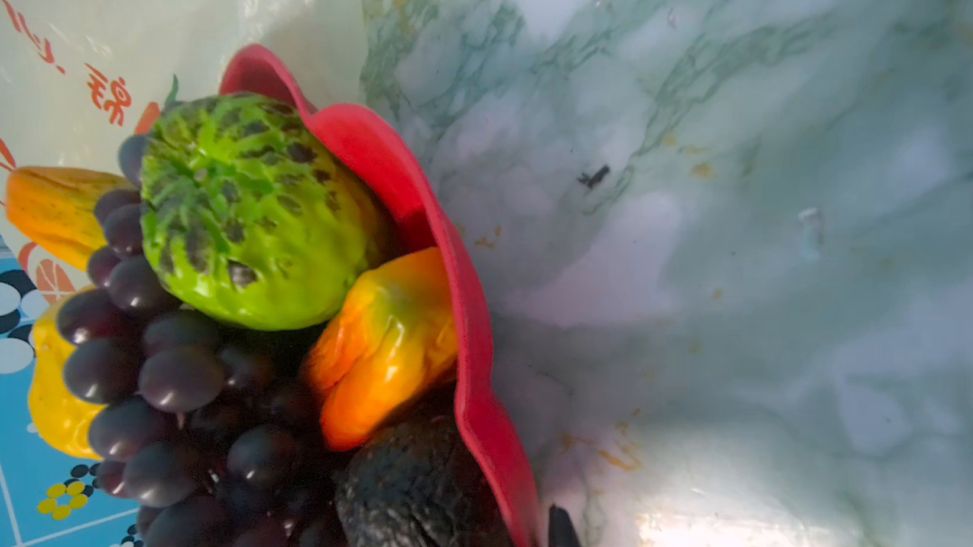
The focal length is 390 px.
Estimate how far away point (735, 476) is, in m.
0.10
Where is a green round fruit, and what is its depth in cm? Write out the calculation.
Position in the image: (248, 217)
Edge pixels: (155, 124), (339, 306)
Size in the image = √((339 - 155)² + (306 - 124)²) = 259 px
True size ≈ 7.3 cm
Distance = focal length · true size / size in the image = 390 · 7.3 / 259 = 11.0 cm
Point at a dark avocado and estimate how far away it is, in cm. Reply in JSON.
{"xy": [415, 513], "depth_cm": 9.5}
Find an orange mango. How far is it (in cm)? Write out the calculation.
Position in the image: (384, 342)
Edge pixels: (346, 296), (418, 398)
Size in the image = √((418 - 346)² + (398 - 296)²) = 125 px
True size ≈ 3.2 cm
Distance = focal length · true size / size in the image = 390 · 3.2 / 125 = 10.0 cm
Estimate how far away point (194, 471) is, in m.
0.11
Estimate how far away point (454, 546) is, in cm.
9.7
